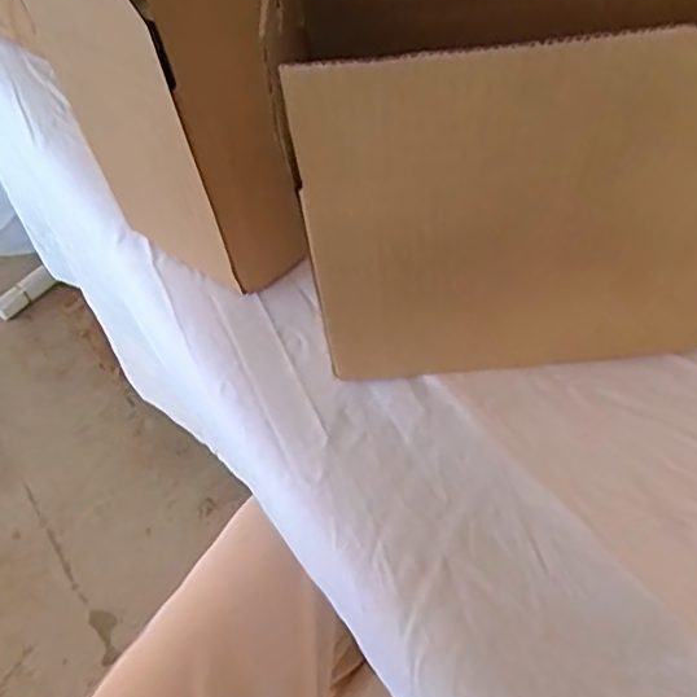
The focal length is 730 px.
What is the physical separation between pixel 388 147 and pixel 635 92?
0.096 m

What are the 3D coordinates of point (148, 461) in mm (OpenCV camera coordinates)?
(-317, 180, 1150)

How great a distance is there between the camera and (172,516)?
1.082 meters

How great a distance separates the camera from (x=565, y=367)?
0.440 metres

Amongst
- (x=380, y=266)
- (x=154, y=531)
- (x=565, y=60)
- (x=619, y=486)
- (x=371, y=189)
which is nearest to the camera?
(x=565, y=60)

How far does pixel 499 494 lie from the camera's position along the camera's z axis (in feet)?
1.301

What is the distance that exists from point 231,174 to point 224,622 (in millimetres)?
301

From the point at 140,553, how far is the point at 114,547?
0.142 ft

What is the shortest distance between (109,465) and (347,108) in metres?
0.992

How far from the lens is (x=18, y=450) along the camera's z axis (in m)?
1.171

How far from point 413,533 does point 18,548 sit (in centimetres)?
87.2

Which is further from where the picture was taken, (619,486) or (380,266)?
(619,486)

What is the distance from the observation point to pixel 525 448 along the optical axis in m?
0.414

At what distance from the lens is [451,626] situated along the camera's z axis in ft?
1.165

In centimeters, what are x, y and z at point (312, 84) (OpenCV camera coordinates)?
(-1.3, -9.6, 26.6)

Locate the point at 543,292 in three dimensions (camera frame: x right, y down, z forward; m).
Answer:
(0.104, -0.030, 0.390)

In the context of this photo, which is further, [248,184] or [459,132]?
[248,184]

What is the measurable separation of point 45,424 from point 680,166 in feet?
3.624

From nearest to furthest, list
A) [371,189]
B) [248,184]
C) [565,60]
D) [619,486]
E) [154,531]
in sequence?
[565,60] < [371,189] < [619,486] < [248,184] < [154,531]

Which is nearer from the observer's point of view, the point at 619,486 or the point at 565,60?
the point at 565,60

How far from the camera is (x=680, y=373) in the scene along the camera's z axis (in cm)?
43.1

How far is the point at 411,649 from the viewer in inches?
14.05

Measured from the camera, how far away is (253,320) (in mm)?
489
